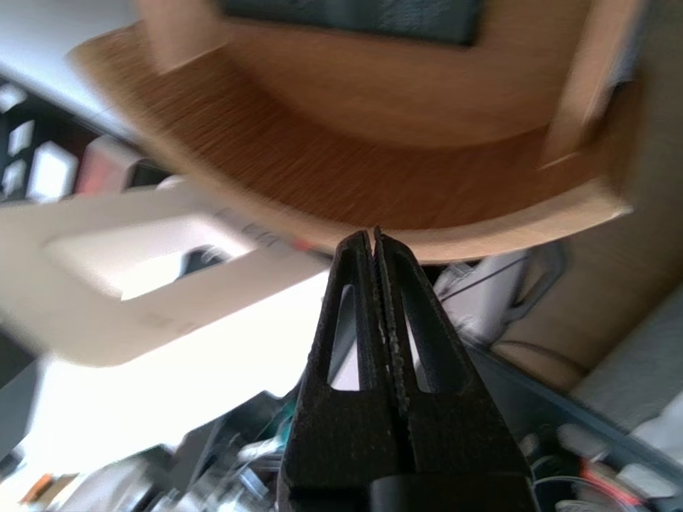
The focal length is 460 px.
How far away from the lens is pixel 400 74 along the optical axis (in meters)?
0.298

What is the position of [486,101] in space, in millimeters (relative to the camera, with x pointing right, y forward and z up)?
(87, 278, 94)

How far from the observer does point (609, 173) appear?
0.593ft

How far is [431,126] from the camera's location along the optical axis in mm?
308

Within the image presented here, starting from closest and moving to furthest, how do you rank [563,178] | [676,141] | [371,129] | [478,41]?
[563,178] → [478,41] → [371,129] → [676,141]

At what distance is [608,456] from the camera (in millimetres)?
329

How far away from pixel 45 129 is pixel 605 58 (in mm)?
499

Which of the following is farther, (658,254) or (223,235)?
(658,254)

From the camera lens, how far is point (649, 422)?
0.559m

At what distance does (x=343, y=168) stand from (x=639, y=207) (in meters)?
0.607

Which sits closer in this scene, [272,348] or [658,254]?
[272,348]

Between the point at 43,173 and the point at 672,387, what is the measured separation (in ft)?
2.463

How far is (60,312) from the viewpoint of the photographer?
0.202m

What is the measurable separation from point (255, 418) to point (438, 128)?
30.7 cm

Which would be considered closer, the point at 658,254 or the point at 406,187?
the point at 406,187

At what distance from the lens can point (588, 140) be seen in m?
0.204

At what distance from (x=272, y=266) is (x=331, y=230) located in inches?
3.59

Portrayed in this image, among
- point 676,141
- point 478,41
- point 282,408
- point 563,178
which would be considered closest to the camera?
point 563,178

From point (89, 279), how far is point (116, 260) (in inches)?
3.02

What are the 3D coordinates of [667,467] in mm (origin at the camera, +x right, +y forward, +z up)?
(224, 317, -145)

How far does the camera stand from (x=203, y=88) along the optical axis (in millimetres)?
332

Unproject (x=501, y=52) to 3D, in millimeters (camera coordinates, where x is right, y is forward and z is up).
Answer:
(89, 257, 114)

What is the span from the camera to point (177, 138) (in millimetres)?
308
